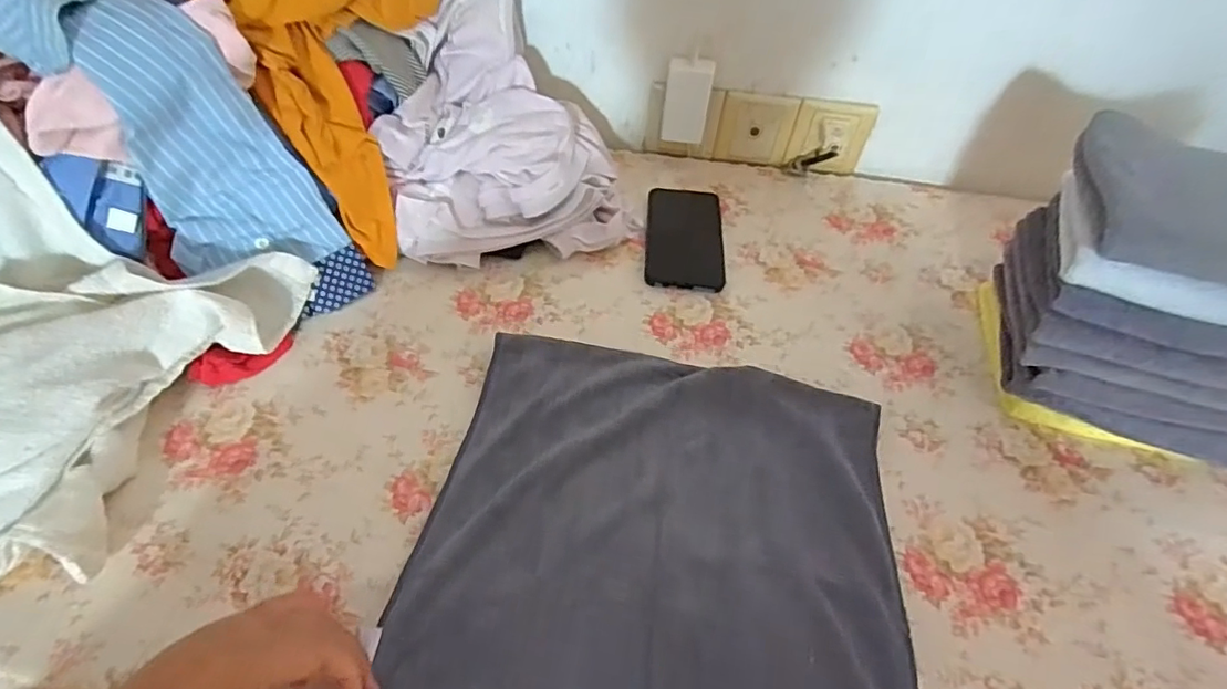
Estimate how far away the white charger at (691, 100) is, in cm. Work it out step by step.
Opposite edges: (692, 57), (682, 144)
Physical size: about 10.0 cm
Size in the image = sqrt((692 - 682)^2 + (144 - 57)^2) = 88 px
Focal length: about 630 px
Distance from the camera = focal length * physical size / size in the image = 630 * 10.0 / 88 = 71.6 cm
